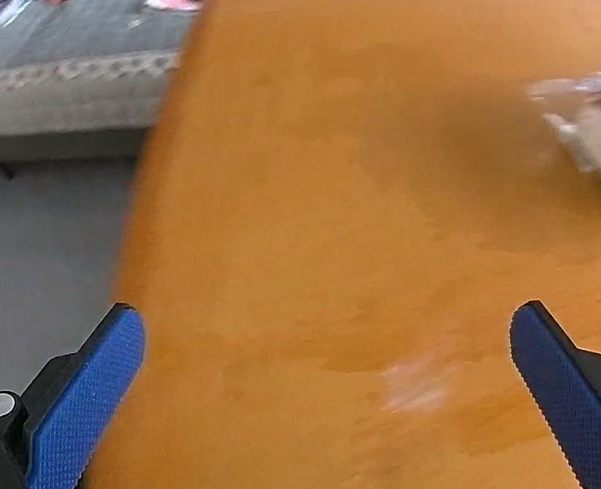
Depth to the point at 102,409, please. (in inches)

3.6

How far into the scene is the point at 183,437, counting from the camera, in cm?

18.2

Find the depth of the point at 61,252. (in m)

1.061

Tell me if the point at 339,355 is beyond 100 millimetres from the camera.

yes

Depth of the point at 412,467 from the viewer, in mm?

171

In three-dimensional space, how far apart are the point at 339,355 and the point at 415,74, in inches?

8.3

